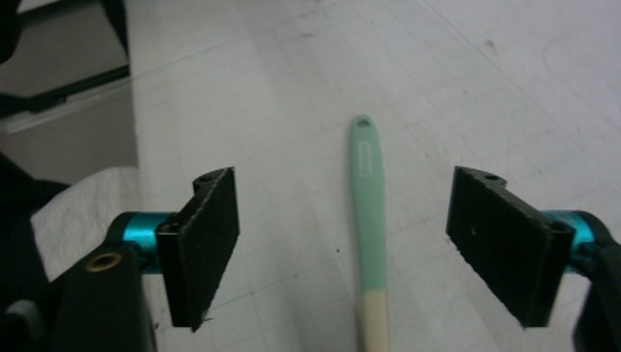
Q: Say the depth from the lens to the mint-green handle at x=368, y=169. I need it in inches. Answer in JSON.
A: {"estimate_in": 7.3}
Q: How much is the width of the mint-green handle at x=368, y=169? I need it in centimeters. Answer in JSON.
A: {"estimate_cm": 1.6}
